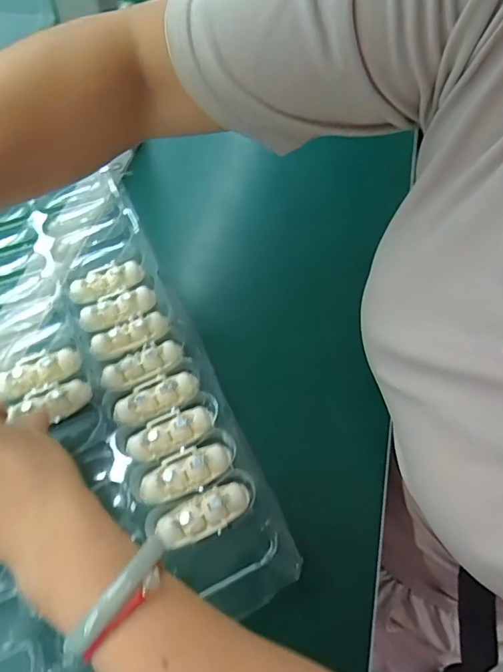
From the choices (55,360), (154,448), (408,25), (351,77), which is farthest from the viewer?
(55,360)

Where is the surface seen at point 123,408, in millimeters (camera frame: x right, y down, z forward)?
(-95, 54, 349)

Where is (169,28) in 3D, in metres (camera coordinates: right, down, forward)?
(-0.041, -0.156, 0.239)

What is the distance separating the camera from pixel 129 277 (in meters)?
0.419

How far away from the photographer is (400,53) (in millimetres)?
218

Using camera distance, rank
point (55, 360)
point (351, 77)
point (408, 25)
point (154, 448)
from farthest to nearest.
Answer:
point (55, 360), point (154, 448), point (351, 77), point (408, 25)

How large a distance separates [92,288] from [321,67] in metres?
0.264

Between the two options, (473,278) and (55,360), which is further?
(55,360)

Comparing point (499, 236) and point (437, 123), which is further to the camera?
point (437, 123)

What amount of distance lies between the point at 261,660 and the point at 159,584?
5.6 cm

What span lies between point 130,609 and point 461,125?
0.269 m

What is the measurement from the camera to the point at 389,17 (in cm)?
20.8

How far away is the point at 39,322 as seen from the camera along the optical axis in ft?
1.305

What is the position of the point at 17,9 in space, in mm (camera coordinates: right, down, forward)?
(-336, -469, 677)

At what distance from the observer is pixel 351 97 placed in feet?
0.799

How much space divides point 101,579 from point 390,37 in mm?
276

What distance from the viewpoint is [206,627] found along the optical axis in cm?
21.4

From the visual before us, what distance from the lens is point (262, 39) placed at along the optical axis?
22.9 centimetres

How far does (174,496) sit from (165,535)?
0.025m

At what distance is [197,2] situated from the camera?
9.44 inches

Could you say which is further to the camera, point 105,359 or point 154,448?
point 105,359

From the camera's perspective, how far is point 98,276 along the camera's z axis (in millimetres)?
412
